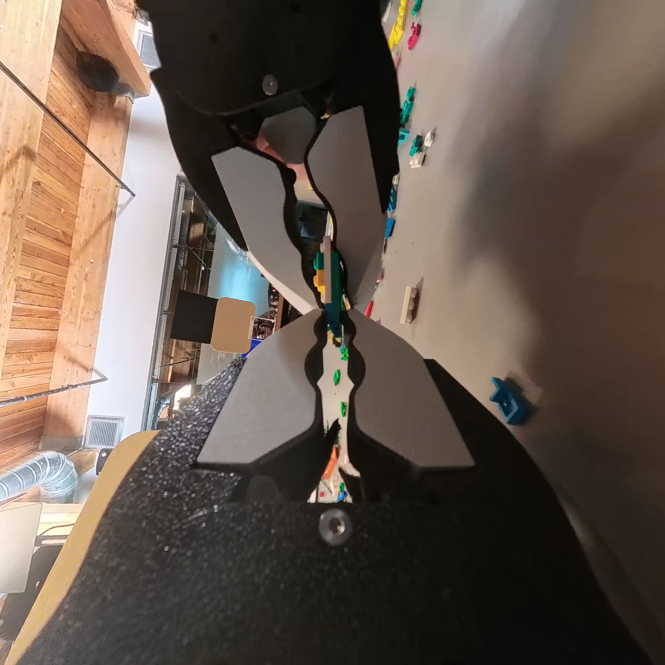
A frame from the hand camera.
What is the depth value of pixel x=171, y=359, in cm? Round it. around 398cm
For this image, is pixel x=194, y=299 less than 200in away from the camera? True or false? true
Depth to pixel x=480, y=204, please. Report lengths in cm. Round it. around 13cm
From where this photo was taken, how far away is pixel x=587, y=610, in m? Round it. around 0.04m
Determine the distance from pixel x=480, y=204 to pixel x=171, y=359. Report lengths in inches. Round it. around 179in
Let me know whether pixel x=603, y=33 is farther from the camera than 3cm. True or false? true
